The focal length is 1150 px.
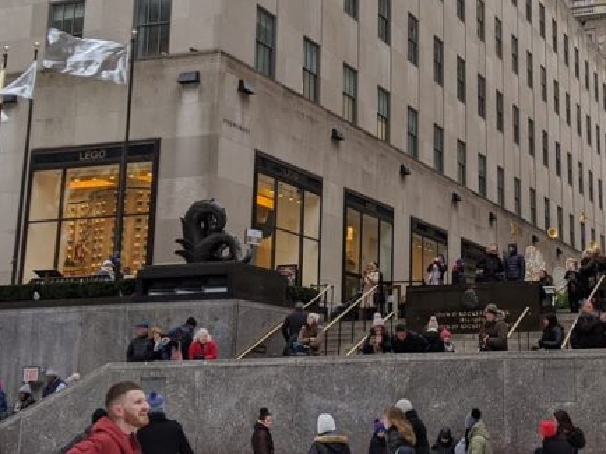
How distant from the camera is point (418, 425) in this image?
47.8 ft

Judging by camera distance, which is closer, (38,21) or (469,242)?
(38,21)

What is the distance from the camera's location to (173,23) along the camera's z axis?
35737mm

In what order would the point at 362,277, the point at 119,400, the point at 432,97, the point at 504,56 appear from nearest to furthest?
the point at 119,400 → the point at 362,277 → the point at 432,97 → the point at 504,56

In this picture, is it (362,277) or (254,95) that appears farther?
(362,277)

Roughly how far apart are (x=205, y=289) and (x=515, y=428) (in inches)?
372

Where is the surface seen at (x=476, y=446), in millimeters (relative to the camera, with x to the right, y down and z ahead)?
(2425, 3046, 16104)

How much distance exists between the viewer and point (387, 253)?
45.5 m

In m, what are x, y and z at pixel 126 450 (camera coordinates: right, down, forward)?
(-1.01, 1.29, 7.08)

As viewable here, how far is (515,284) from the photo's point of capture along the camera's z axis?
98.5 ft

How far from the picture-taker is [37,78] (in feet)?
119

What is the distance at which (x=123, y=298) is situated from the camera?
1163 inches

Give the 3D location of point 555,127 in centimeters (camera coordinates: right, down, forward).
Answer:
(1618, -631, 7242)

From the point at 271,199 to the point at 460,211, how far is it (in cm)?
1824

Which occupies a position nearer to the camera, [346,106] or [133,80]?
[133,80]

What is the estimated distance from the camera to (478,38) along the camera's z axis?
58.8 m

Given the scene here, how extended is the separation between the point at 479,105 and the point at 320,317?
32.1 meters

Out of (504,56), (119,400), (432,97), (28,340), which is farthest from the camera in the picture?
(504,56)

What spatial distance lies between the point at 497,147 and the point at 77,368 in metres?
35.5

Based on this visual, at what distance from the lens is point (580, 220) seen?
7618 centimetres

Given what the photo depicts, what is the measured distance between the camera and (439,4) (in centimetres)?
5360

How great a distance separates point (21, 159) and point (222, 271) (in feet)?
37.2

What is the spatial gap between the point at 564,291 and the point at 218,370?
1222cm
